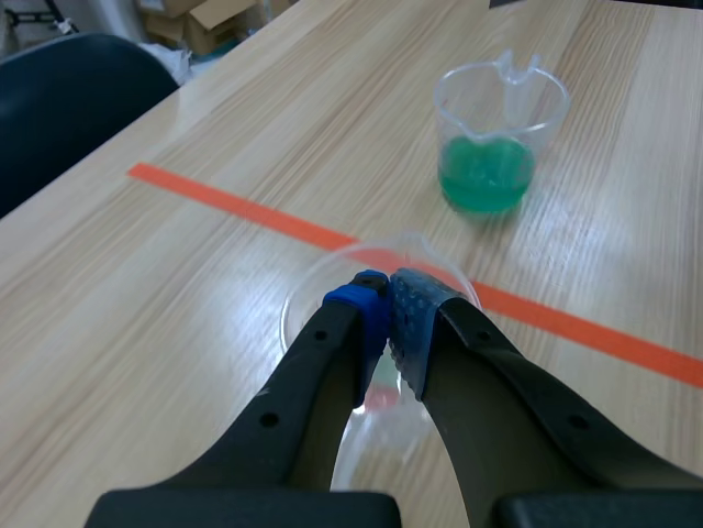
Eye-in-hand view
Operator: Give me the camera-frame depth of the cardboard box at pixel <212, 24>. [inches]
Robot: 78.1
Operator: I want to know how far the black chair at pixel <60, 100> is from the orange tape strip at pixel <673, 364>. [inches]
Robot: 23.9
